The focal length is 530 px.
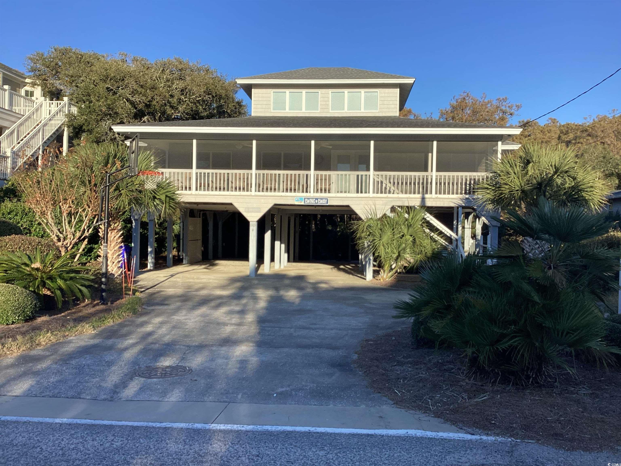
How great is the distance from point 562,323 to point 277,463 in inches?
127

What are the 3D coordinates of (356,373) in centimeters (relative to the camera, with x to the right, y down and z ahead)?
(59, 180, 683)

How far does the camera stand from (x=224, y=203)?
63.6ft

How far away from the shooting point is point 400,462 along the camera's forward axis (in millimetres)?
4258

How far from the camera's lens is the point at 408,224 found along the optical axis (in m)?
16.7

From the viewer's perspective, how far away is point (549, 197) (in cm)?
1229

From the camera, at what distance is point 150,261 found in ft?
64.6

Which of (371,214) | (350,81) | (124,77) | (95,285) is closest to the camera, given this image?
(95,285)

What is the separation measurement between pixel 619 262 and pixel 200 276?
14063 millimetres

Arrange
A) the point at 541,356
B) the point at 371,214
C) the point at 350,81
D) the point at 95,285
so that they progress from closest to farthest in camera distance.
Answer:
the point at 541,356 < the point at 95,285 < the point at 371,214 < the point at 350,81

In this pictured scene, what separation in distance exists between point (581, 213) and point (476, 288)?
1439 millimetres

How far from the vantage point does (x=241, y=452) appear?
442cm

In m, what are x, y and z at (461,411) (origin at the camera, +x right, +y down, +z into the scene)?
(1.52, 1.79, 5.33)

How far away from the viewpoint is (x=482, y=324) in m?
5.70

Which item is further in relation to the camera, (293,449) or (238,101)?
(238,101)

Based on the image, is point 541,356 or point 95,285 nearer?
point 541,356

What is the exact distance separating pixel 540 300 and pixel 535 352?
0.57 meters

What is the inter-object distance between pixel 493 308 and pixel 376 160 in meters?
15.5

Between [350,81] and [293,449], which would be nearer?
[293,449]

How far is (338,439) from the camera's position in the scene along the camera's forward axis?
15.4 feet

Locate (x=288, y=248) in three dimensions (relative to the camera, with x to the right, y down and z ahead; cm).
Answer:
(-100, 70, 2455)

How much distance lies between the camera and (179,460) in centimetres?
427

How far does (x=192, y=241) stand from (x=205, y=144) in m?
4.19
